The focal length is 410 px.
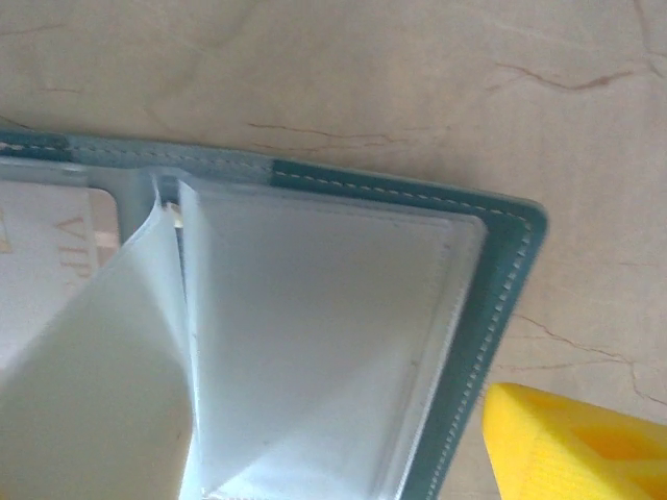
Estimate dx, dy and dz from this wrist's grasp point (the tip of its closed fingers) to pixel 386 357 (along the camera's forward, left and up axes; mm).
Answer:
(14, -14, 7)

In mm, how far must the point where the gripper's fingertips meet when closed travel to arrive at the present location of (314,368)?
15

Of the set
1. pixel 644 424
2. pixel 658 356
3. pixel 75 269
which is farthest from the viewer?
pixel 658 356

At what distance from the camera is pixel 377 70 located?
84 mm

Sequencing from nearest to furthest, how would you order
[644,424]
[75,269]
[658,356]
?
[644,424] → [75,269] → [658,356]

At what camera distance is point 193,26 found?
0.078 meters

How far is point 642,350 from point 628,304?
2.1cm

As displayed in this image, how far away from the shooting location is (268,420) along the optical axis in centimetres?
11.1

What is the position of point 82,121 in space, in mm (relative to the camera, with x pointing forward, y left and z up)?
(85, 51, 27)

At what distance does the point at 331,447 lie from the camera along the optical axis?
0.386 feet

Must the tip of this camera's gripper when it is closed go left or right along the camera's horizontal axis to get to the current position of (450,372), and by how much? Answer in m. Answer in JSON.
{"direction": "right", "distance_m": 0.032}

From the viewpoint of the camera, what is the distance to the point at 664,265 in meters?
0.110

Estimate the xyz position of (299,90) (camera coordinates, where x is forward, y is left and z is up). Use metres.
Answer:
(0.085, 0.006, 0.033)

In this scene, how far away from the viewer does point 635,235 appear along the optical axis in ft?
0.346

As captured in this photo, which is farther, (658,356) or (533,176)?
(658,356)

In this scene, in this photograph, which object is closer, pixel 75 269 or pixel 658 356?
pixel 75 269

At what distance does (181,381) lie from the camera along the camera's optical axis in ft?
0.301

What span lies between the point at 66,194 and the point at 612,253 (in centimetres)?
13.3

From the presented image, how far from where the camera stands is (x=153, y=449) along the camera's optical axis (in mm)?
76

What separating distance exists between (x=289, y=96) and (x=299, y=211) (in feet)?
0.079

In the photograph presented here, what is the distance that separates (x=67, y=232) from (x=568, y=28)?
0.113m

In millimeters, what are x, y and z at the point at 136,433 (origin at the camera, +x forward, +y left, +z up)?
(70, 33, -32)

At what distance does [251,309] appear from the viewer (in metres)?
0.097

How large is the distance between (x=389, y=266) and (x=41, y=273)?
0.079 metres

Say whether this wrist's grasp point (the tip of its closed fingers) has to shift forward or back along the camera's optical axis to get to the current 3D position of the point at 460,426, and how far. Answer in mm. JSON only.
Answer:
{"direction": "forward", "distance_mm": 29}

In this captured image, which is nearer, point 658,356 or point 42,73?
point 42,73

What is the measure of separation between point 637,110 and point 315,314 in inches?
3.39
